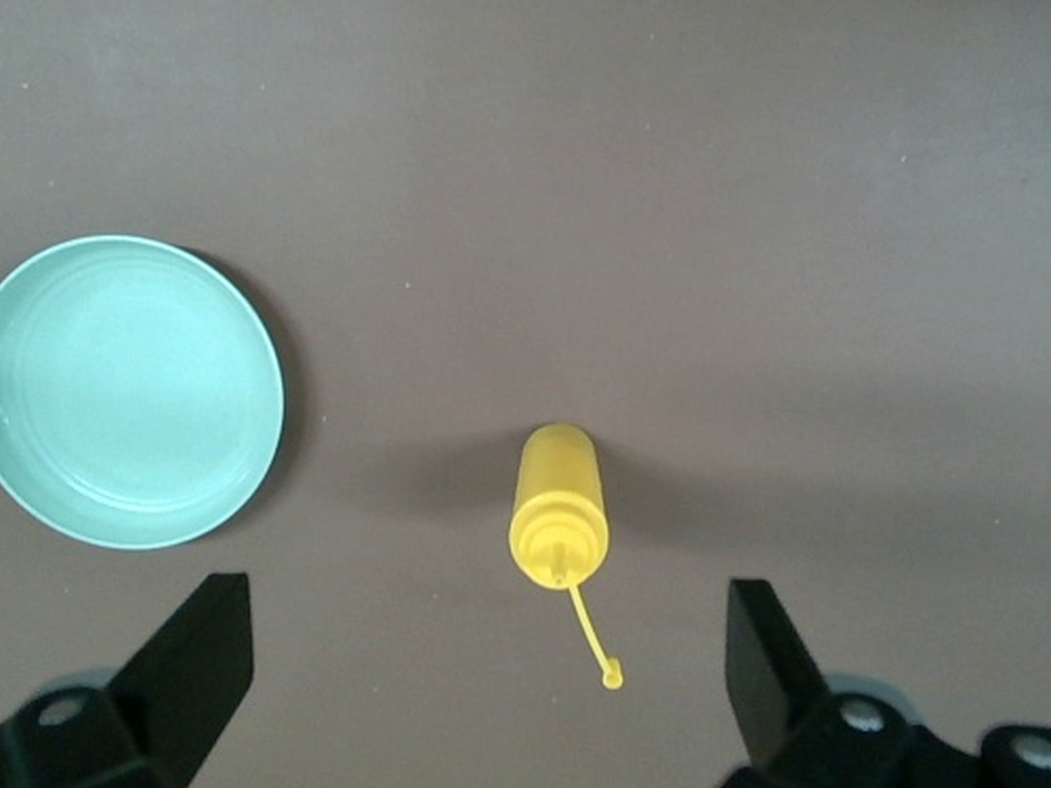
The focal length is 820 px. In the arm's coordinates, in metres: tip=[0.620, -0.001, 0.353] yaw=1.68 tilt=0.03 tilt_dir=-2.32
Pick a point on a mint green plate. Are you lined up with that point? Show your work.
Mint green plate: at (120, 368)
Where the gripper would land: (538, 342)
Error right in the image ≈ -0.267 m
Error up in the image ≈ -0.013 m
Image right, in the arm's axes = (cos(yaw), sin(yaw)) = (cos(1.68), sin(1.68)) = (-0.109, 0.994)
Image up, in the arm's axes = (-sin(yaw), cos(yaw)) = (-0.994, -0.109)
Move = error right × image right + error up × image up = -0.267 × (-0.109, 0.994) + (-0.013) × (-0.994, -0.109) = (0.042, -0.264) m
Target = tip + move = (0.620, -0.001) + (0.042, -0.264) = (0.662, -0.265) m
Length of the move = √(0.042² + (-0.264)²) = 0.267 m
Lined up (within 0.02 m)? 0.267 ≥ 0.02, so no
